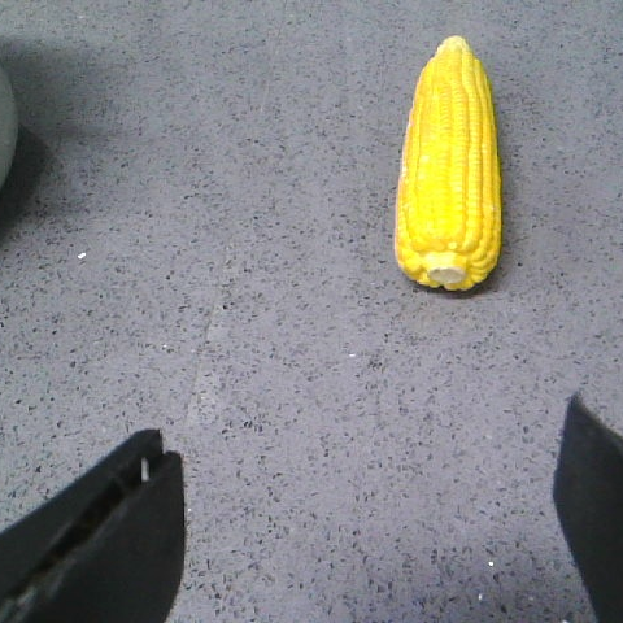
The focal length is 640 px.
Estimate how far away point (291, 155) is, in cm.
38.8
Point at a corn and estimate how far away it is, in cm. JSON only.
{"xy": [448, 223], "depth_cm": 29.0}
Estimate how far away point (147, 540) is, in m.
0.100
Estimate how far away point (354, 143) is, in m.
0.391
